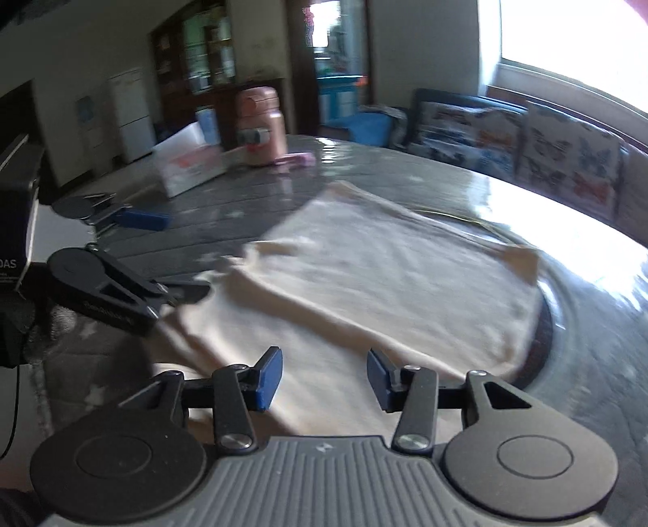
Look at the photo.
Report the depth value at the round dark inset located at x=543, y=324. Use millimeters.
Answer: The round dark inset located at x=543, y=324 sits about 219mm away.
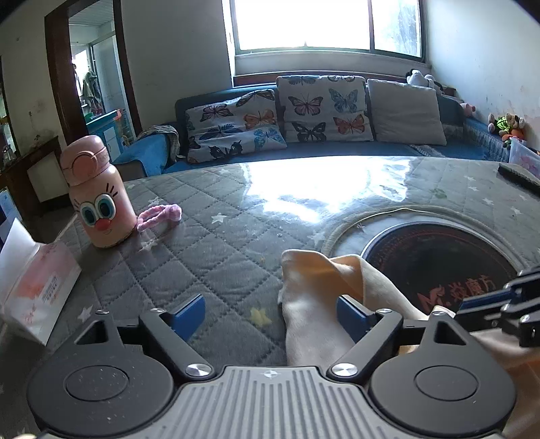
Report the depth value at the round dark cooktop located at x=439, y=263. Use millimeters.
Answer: The round dark cooktop located at x=439, y=263 sits about 240mm away.
